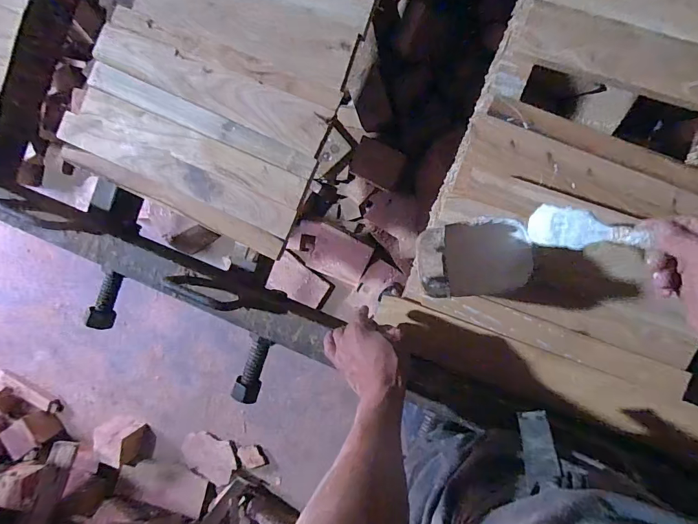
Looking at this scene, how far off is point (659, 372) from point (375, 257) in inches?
33.06

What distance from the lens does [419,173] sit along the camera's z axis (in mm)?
1149

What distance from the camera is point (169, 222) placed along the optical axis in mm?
1449

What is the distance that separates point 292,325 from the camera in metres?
0.585

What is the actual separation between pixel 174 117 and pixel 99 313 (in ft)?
1.246

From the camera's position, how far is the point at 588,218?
411 mm

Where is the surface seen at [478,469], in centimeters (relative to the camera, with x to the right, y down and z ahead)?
(15.0, 24.0, 44.2)

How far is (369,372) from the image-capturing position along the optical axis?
460 millimetres

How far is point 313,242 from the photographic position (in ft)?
4.464

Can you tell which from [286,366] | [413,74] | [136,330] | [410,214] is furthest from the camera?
[136,330]

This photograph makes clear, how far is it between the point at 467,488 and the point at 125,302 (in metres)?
1.496

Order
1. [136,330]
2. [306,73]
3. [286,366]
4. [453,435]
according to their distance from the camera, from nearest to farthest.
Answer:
[453,435], [306,73], [286,366], [136,330]

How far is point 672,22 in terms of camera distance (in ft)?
1.827

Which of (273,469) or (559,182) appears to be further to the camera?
(273,469)

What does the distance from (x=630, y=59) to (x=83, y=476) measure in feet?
6.800

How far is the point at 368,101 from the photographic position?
1136 mm

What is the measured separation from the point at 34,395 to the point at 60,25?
1602 mm

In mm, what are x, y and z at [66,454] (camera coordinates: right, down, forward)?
(-1065, 726, 1477)

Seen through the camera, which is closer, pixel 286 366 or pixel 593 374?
pixel 593 374

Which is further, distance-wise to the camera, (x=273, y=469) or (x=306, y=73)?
(x=273, y=469)

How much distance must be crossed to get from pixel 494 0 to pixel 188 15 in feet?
2.314

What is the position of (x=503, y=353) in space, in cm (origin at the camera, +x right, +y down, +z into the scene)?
(23.6, 14.0, 58.3)

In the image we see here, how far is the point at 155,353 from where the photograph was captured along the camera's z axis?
153.5cm
